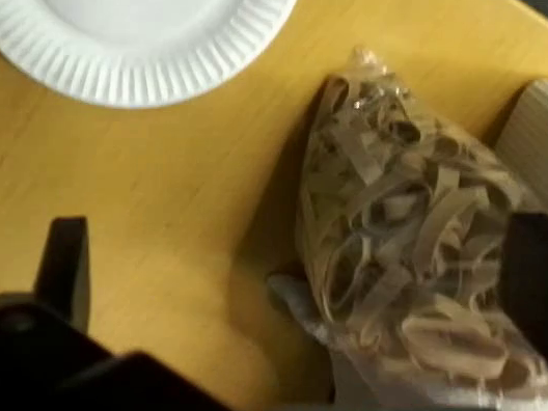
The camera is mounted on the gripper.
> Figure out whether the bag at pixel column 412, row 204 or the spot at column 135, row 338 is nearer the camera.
the bag at pixel column 412, row 204
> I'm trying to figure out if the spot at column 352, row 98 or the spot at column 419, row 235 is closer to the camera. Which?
the spot at column 419, row 235
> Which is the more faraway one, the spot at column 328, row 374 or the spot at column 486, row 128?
the spot at column 328, row 374
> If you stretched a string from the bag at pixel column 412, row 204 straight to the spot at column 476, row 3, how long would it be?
approx. 168 millimeters
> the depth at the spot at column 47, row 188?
approx. 570 millimeters
